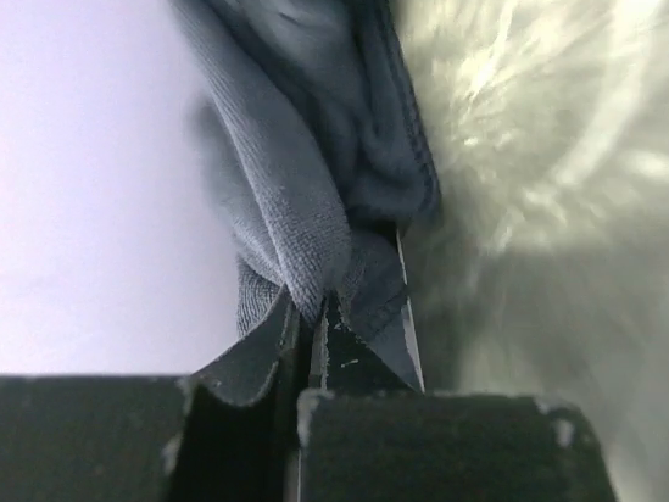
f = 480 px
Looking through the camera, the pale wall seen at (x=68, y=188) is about 192mm away.
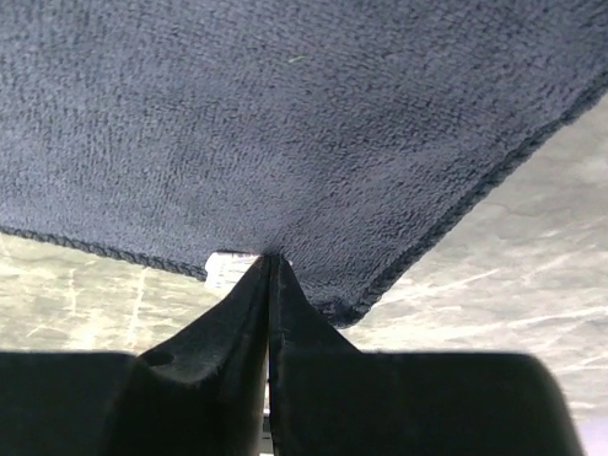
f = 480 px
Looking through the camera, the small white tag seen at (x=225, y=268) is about 151mm away.
